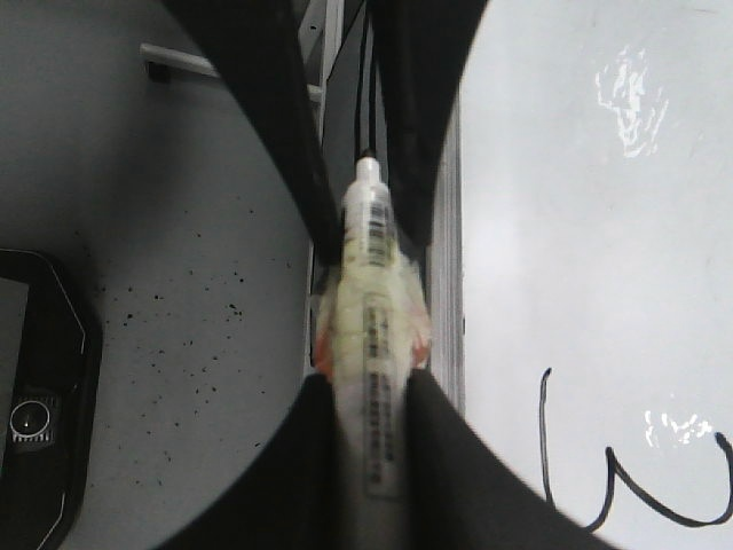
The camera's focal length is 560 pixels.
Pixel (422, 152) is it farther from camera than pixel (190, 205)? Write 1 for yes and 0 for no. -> 0
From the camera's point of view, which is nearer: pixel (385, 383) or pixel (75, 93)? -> Pixel (385, 383).
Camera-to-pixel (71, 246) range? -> 1.010 m.
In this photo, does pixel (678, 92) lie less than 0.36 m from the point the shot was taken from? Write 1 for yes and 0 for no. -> 1
